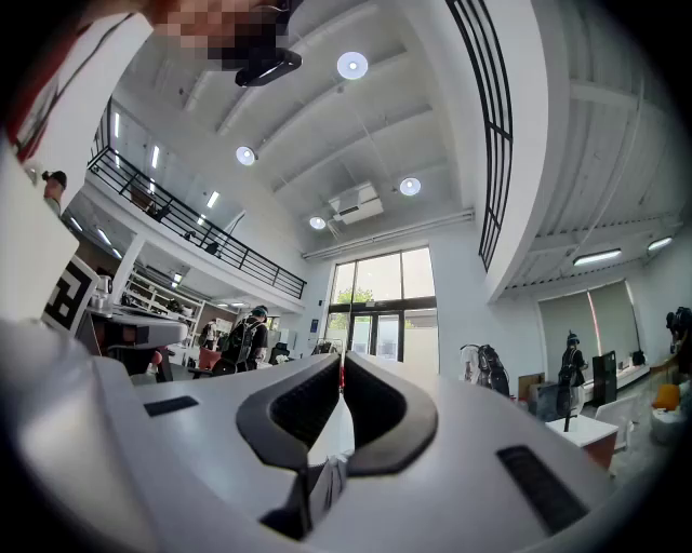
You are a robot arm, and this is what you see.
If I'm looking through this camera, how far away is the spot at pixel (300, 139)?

Looks like 400.6cm.

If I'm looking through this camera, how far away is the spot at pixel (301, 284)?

Looks like 681.9cm.

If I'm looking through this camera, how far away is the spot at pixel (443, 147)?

Looks like 344.4cm.

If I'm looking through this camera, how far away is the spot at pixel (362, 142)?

Looks like 379.1cm.

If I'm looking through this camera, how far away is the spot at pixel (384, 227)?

Looks like 566.1cm.

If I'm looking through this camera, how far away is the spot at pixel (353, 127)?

Looks like 361.4cm.

